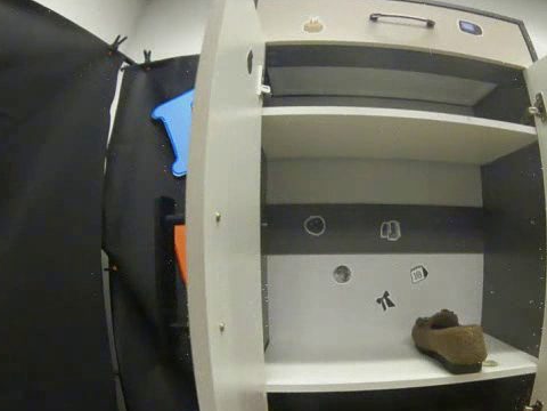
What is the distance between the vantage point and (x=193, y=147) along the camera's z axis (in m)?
0.263

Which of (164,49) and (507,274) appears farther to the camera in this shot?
(164,49)

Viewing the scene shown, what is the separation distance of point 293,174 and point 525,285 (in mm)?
544

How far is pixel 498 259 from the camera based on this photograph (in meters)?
0.654

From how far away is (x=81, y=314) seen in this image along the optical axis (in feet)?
2.824

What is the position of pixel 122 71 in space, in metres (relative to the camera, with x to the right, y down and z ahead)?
(-0.521, -0.548, 1.114)

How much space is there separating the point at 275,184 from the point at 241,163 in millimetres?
412

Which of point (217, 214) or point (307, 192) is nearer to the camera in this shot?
point (217, 214)

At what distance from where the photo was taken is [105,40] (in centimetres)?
101.4

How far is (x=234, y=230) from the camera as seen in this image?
13.43 inches

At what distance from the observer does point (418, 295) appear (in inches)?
28.89

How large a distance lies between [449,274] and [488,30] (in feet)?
2.001

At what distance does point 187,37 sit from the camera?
1388 millimetres

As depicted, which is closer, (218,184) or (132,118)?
(218,184)

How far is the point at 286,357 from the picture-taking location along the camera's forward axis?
1.999ft

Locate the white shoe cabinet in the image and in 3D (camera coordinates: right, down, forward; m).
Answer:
(388,24), at (0.180, -0.375, 0.551)

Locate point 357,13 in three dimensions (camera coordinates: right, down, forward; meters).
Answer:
(0.129, -0.401, 0.560)

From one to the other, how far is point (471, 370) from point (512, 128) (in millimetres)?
455
